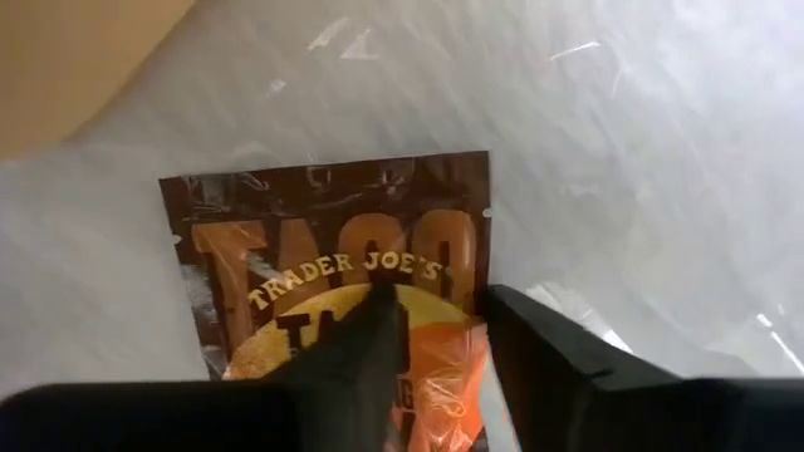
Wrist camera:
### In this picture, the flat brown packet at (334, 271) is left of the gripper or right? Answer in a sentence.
With respect to the fingers, the flat brown packet at (334, 271) is located on the left.

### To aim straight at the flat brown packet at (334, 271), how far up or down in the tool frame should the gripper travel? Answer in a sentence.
To line the gripper up with the flat brown packet at (334, 271) in its own frame, it must move 1.3 centimetres up.

